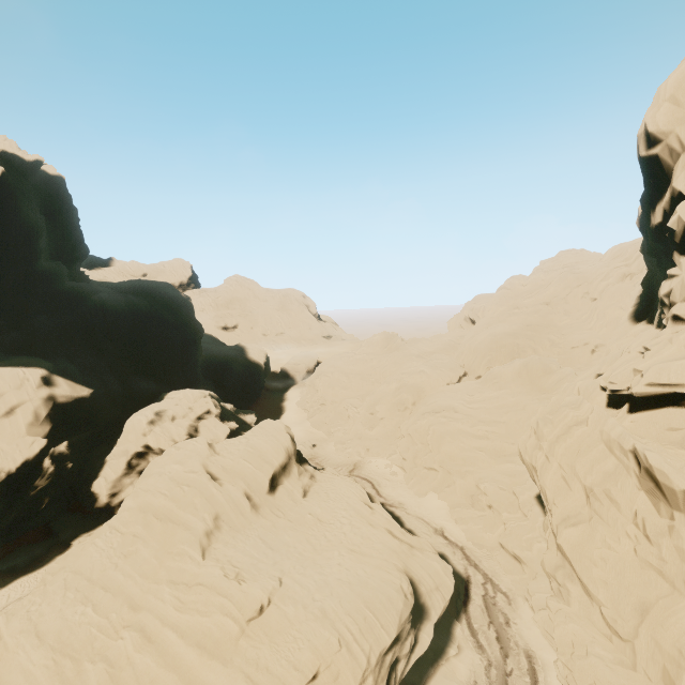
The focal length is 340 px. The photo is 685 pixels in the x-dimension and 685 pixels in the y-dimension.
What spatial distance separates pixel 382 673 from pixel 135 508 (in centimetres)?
1883

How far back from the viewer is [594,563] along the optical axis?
15.1 metres

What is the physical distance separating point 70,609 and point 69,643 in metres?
2.02

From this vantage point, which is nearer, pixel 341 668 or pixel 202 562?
pixel 341 668

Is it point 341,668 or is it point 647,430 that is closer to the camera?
point 647,430

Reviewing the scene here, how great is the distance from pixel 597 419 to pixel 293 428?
168ft

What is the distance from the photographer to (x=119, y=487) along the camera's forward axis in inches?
1505

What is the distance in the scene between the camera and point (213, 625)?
16844 mm

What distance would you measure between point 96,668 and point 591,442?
26.1 m

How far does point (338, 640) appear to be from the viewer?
17.2 m

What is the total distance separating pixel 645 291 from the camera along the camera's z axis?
862 inches

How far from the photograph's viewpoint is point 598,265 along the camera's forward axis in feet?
152

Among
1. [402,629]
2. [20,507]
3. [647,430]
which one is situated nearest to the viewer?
[647,430]

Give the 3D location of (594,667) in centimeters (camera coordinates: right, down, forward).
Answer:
(1053, 1357, 1431)

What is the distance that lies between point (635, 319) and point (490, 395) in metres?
18.9

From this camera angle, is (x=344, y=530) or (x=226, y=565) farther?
(x=344, y=530)

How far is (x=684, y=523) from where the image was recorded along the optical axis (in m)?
12.3

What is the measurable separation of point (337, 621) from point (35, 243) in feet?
179

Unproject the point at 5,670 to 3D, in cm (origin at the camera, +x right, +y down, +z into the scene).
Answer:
(-1660, 1618, 1689)

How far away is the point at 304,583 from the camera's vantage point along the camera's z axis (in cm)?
1956

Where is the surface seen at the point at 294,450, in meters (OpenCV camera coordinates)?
(-4.54, 10.25, 32.62)

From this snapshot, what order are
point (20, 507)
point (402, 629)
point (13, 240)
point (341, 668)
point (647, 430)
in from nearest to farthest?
point (647, 430), point (341, 668), point (402, 629), point (20, 507), point (13, 240)

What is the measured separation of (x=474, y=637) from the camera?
23859mm
